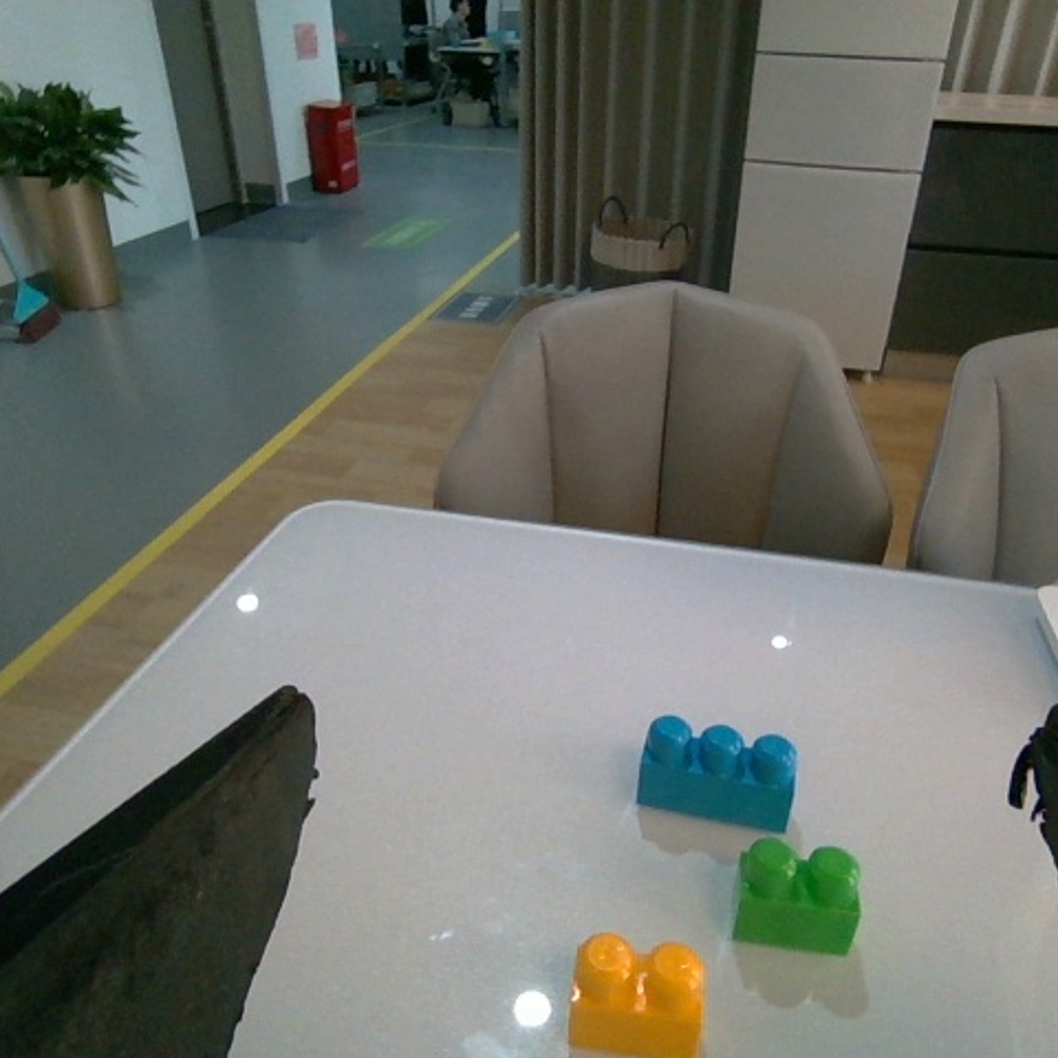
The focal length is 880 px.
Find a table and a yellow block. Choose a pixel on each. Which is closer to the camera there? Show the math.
Table: pixel (459, 730), depth ≈ 61.7 cm
Yellow block: pixel (638, 992), depth ≈ 39.9 cm
Depths: 39.9 < 61.7
Closer to the camera: yellow block
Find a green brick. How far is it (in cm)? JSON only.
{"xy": [799, 900], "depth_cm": 45.1}
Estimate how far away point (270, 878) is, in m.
0.09
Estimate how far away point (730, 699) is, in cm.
65.5
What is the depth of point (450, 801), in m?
0.56
